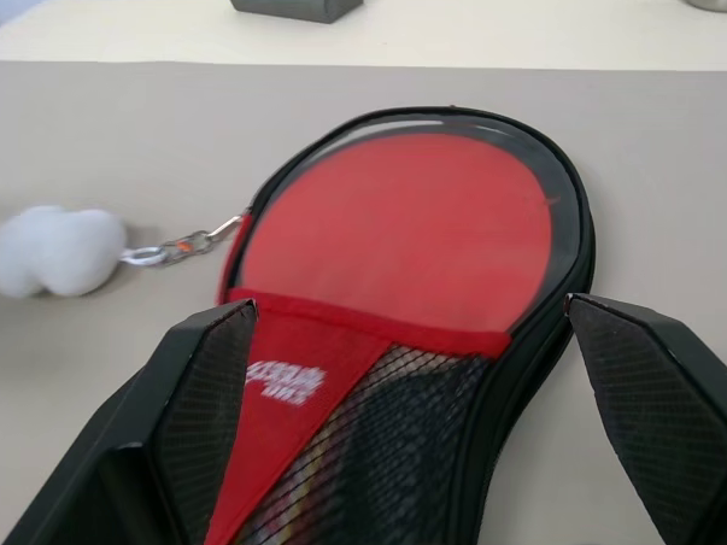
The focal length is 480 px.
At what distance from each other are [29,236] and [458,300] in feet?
0.718

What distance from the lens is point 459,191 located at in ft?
0.845

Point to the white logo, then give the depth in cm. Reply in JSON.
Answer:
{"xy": [276, 380], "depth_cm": 18.7}

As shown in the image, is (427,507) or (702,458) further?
(427,507)

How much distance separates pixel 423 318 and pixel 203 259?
0.129 meters

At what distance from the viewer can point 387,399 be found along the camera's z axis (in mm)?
179

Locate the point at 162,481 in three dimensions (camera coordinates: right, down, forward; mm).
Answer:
(-26, 27, 60)

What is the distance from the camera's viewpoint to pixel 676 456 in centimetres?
6.9

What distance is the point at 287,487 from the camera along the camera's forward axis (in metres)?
0.160

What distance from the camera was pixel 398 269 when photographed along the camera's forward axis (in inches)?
8.88

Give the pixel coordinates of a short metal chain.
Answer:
(180, 244)

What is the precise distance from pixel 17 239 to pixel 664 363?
11.18 inches

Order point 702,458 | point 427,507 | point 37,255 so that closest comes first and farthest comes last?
1. point 702,458
2. point 427,507
3. point 37,255

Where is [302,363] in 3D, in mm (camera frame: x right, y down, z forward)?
(-24, 36, 191)

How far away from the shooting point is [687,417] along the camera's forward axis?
0.066 meters

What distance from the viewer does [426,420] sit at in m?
0.174

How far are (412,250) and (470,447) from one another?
0.100m

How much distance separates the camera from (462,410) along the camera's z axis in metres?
0.174

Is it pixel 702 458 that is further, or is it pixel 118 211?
pixel 118 211

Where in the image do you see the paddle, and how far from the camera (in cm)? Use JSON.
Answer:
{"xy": [405, 220], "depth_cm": 24.9}
